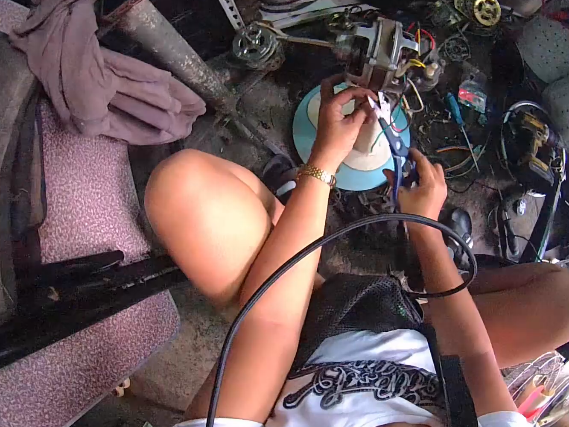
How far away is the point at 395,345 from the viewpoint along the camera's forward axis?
292mm

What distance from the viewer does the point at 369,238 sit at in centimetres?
66.9

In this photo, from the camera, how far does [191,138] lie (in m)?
0.733

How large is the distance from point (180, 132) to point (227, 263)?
0.312 m

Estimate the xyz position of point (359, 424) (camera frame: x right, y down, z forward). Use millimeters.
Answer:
(59, 181, 165)

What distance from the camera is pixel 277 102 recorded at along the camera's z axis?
71.6 centimetres

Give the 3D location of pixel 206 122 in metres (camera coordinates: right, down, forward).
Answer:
(-0.233, -0.265, 0.719)

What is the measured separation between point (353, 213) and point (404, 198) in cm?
26.4

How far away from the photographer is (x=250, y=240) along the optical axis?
32.1cm

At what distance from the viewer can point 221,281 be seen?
0.998 feet

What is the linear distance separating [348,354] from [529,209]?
0.802 metres

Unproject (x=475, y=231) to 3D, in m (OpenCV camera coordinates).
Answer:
(0.562, 0.053, 0.631)

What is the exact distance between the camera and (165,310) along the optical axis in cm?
38.5

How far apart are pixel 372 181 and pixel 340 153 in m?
0.313

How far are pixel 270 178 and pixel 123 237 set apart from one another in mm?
431

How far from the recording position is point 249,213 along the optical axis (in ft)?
1.066

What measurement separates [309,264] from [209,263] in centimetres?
12.1

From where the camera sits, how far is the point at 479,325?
0.857ft
